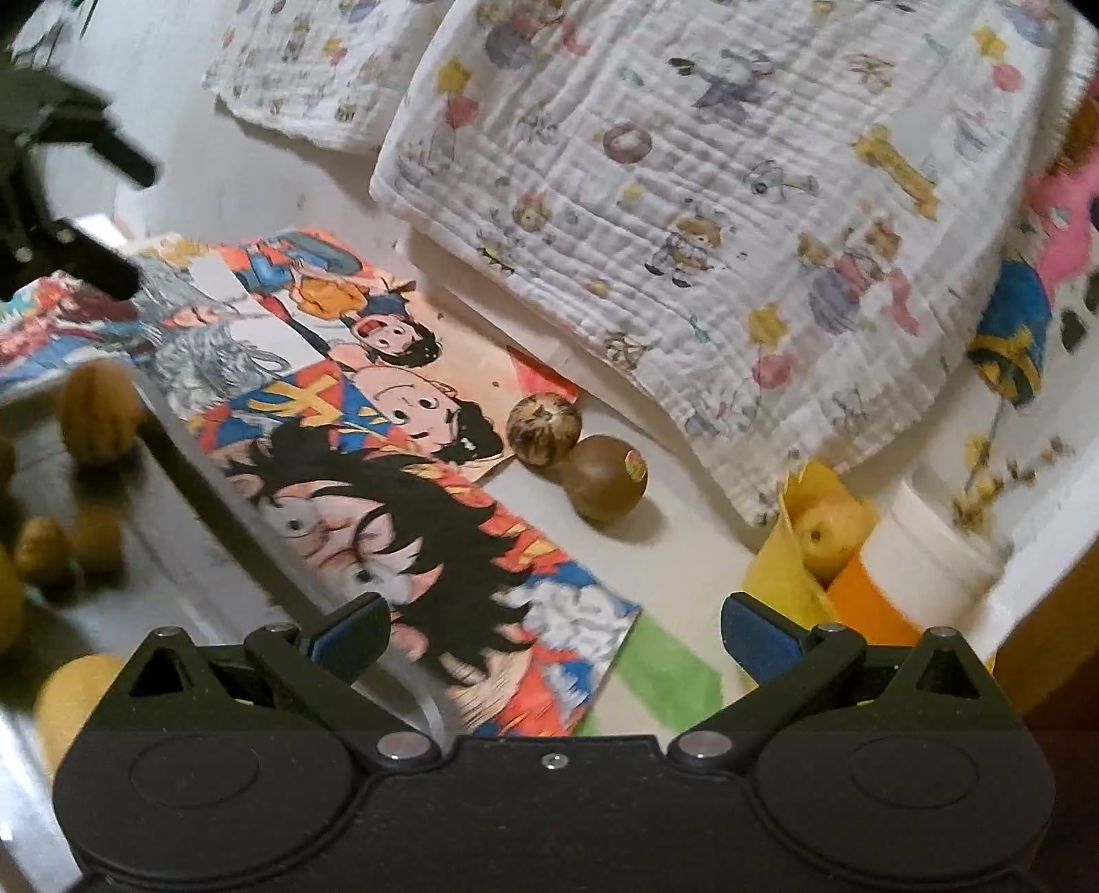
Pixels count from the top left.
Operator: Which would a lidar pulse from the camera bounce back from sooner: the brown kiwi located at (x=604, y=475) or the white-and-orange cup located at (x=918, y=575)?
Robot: The white-and-orange cup.
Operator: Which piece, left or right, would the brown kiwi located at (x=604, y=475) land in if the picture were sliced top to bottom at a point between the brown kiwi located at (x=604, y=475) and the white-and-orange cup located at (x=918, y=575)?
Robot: Left.
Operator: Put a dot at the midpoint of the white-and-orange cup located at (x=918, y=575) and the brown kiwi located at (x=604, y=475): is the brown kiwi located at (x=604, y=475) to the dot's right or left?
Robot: Left.
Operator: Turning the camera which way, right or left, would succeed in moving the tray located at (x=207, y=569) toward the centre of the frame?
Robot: Left.
